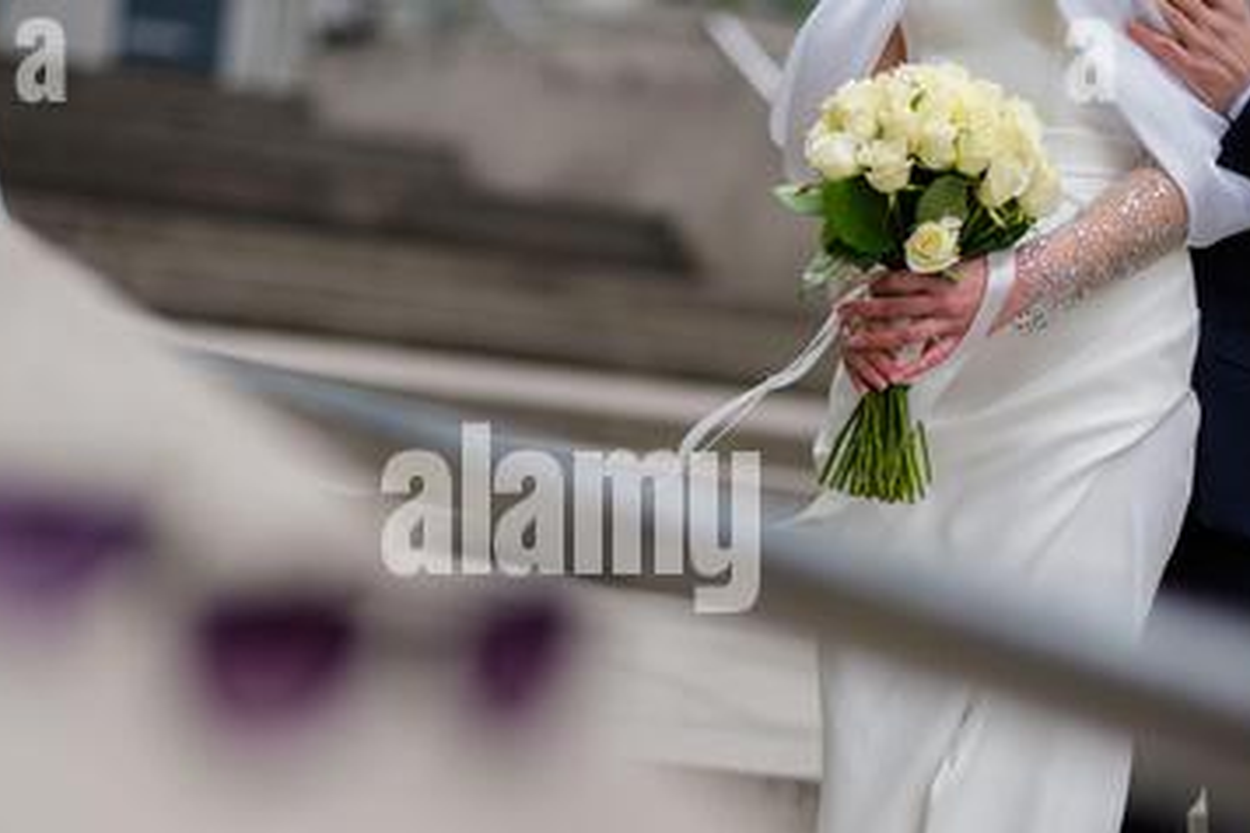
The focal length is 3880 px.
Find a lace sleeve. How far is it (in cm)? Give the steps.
Pixel: (1101, 246)
Edges: (1006, 313), (1181, 194)
Span in the image = sqrt((1181 - 1006)**2 + (313 - 194)**2) = 212 px
True span ~ 17.5 cm
Distance = focal length * true span / span in the image = 3880 * 17.5 / 212 = 320.3 cm
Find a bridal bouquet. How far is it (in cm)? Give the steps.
Pixel: (912, 218)
Edges: (856, 495), (947, 64)
Span in the image = sqrt((947 - 856)**2 + (495 - 64)**2) = 441 px
True span ~ 35.2 cm
Distance = focal length * true span / span in the image = 3880 * 35.2 / 441 = 309.7 cm
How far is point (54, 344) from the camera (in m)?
2.228
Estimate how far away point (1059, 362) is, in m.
3.268
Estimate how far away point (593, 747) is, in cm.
218.2
